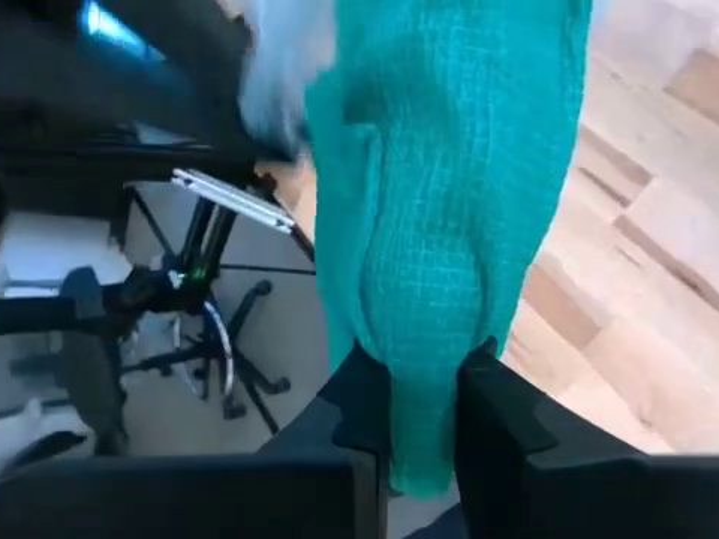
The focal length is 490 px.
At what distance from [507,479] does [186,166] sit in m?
0.585

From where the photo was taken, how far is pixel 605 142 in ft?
1.108

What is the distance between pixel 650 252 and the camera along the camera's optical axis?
325mm

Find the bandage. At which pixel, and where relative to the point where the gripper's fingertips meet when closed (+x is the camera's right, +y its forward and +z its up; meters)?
[454,196], offset (0.002, -0.027, 0.031)

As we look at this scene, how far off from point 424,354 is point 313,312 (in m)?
1.675

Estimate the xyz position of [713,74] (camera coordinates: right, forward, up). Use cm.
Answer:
(21.9, 29.0, 12.1)

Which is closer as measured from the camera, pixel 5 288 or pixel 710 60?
pixel 710 60

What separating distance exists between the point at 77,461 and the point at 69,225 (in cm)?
315.8

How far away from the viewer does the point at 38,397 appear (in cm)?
209.4

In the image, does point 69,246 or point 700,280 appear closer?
point 700,280

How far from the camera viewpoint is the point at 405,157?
83 mm

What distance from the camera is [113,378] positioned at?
1.574 meters

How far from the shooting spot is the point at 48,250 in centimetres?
262.4

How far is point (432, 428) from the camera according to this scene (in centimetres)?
8.7

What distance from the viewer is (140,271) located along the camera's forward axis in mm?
722

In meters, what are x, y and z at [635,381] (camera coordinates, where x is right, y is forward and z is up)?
(0.198, 0.339, -0.080)

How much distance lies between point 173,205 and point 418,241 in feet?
8.297

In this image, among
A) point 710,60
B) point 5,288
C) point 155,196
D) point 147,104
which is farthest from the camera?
point 155,196
